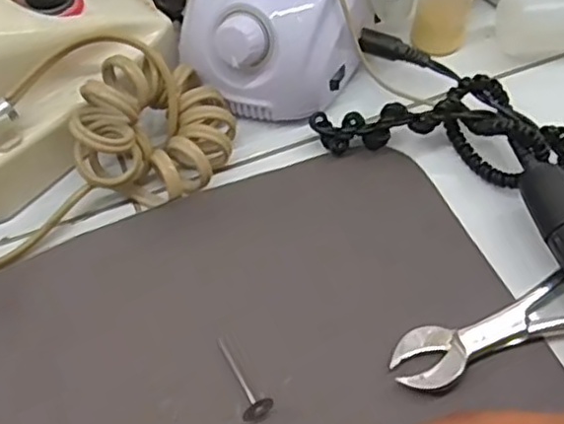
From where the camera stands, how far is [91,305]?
347 millimetres

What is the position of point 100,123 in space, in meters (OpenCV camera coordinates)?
(-0.102, -0.049, 0.369)

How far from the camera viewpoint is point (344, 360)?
330 mm

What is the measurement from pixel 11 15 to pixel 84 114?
64mm

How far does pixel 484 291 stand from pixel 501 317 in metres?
0.019

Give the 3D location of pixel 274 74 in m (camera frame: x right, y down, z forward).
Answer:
(-0.004, -0.081, 0.387)

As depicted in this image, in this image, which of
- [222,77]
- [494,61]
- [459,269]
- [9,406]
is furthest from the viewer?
[494,61]

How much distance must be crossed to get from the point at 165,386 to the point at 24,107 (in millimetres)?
172

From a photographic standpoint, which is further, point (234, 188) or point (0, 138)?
point (234, 188)

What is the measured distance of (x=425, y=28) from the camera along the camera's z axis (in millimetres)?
440

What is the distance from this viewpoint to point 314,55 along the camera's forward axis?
38.9 cm

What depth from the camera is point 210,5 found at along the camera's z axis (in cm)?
38.6

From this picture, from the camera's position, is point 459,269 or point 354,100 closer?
point 459,269

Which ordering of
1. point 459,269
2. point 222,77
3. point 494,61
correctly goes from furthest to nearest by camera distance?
point 494,61 > point 222,77 > point 459,269

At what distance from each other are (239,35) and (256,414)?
0.201 metres

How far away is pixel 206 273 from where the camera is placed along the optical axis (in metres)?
0.360

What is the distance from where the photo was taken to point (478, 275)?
35.6 centimetres

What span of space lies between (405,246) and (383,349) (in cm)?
6.5

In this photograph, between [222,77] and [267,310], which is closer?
[267,310]

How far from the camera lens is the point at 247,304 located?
350 mm

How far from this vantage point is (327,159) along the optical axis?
398 millimetres

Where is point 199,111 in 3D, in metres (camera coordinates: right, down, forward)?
(-0.048, -0.059, 0.385)
